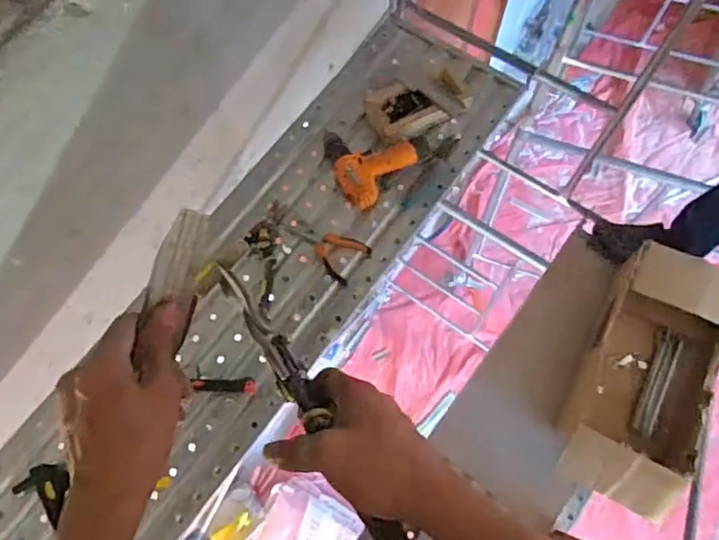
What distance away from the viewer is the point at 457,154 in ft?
4.316

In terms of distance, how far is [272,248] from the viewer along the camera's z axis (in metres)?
1.223

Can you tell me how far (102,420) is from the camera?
0.391 m

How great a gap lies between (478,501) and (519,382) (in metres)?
1.237

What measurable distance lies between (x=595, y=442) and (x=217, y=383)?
0.841 m

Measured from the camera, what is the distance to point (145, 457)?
0.411 m

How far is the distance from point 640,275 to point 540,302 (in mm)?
254

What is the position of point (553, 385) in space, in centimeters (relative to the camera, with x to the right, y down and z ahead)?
(48.6, 28.8, 153.1)

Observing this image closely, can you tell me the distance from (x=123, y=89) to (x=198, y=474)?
0.718 metres

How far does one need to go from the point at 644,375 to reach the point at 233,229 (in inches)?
41.14

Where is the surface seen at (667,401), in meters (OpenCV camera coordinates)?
(0.737, 0.314, 1.475)

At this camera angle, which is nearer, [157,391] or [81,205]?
[157,391]

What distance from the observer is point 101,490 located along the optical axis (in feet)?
1.287

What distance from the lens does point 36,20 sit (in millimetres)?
780

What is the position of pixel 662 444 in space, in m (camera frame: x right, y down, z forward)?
(0.711, 0.410, 1.450)

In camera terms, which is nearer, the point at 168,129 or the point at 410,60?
the point at 168,129

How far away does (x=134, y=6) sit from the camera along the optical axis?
0.906m

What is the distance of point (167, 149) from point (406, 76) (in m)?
0.545

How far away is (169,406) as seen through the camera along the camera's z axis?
0.423 m

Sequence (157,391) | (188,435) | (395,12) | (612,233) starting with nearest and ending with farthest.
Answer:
(157,391) → (188,435) → (395,12) → (612,233)

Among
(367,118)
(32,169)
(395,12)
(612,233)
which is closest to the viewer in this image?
(32,169)

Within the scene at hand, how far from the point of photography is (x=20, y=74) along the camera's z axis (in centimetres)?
80.6

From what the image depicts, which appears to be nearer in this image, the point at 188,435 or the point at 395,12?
the point at 188,435
